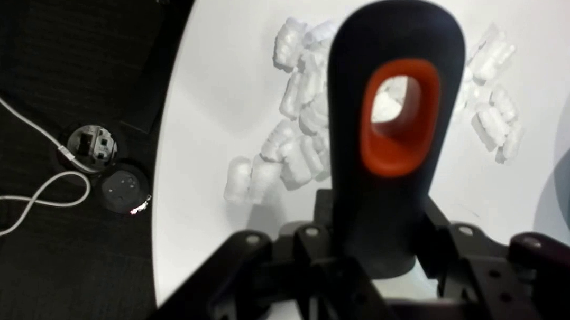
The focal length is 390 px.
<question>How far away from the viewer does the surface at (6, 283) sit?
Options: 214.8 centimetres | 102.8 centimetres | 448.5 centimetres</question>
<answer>102.8 centimetres</answer>
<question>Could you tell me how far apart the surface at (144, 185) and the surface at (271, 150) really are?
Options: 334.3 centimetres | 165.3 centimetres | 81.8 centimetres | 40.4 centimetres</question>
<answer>81.8 centimetres</answer>
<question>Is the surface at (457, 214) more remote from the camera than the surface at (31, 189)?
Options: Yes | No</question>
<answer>No</answer>
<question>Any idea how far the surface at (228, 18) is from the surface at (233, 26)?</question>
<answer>0.6 centimetres</answer>
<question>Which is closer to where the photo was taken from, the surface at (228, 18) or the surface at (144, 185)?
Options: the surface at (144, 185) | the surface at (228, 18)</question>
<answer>the surface at (228, 18)</answer>
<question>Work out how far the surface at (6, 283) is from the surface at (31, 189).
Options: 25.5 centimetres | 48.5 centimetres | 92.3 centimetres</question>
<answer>25.5 centimetres</answer>
